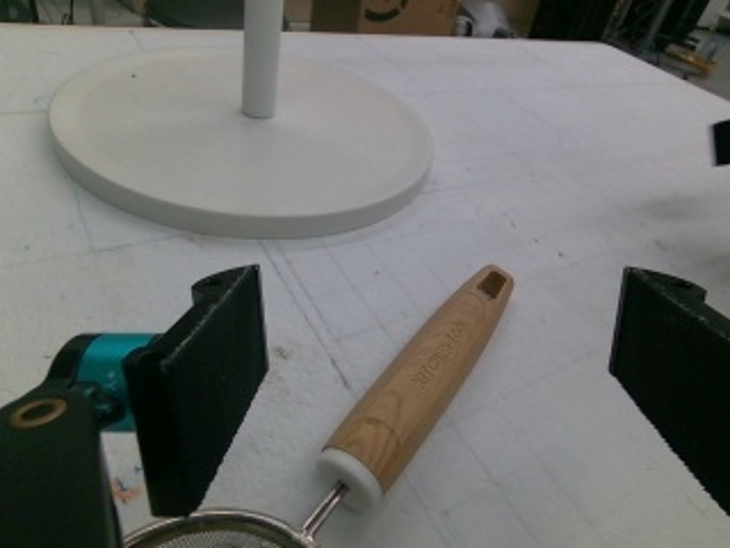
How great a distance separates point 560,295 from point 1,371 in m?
0.220

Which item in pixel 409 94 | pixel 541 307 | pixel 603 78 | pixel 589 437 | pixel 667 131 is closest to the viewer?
pixel 589 437

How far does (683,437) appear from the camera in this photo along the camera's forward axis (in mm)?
77

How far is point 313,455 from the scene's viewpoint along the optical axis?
0.155 metres

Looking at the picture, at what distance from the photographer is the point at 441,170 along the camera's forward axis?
1.002 ft

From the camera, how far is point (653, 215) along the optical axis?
30.9cm

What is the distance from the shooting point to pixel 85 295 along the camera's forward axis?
0.615ft

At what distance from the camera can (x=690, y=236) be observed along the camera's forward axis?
29.8 centimetres

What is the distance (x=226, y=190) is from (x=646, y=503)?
0.209m

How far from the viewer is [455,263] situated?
238mm

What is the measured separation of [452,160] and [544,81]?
236mm

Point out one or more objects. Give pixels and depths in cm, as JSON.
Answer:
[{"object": "wooden handle", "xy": [423, 377], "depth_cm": 16.0}]

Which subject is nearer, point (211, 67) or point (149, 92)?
point (149, 92)

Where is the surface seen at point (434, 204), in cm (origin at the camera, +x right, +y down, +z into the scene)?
(3.9, -3.9, 27.4)

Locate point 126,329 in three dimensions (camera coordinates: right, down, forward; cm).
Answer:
(-8.4, 2.0, 17.9)

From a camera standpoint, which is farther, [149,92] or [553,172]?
[553,172]

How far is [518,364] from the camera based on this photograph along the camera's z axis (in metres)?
0.196

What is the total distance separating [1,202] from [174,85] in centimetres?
12.7
